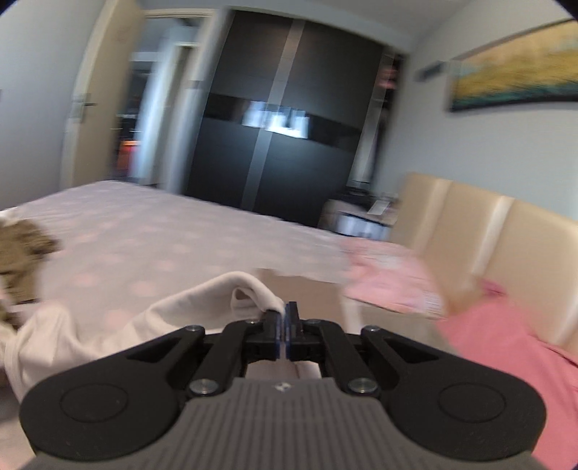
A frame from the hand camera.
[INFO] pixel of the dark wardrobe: 282,137
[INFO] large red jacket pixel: no large red jacket in view
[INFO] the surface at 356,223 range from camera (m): 1.8
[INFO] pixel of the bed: 145,231
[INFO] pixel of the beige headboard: 488,231
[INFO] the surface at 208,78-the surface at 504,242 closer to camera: surface at 504,242
